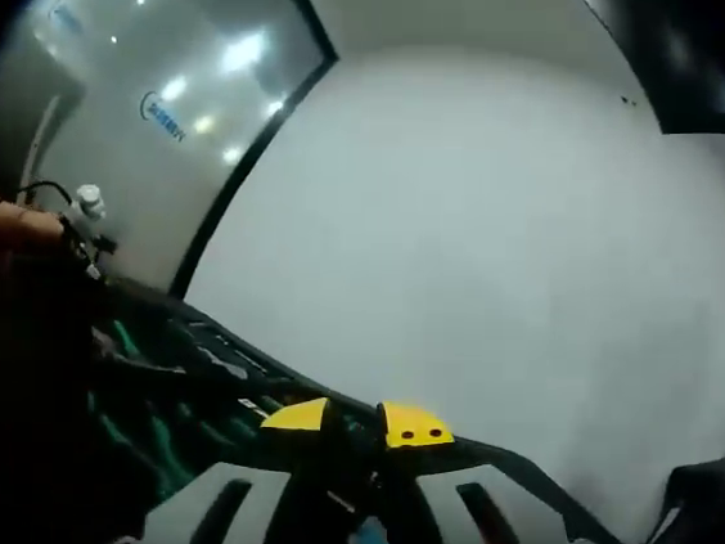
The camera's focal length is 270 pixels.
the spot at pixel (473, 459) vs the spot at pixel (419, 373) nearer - the spot at pixel (473, 459)
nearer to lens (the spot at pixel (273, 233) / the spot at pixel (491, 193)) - the spot at pixel (491, 193)
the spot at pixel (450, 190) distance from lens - 74 cm
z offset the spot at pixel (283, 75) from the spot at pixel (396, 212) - 28 cm
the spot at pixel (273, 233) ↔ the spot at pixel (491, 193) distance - 70 cm
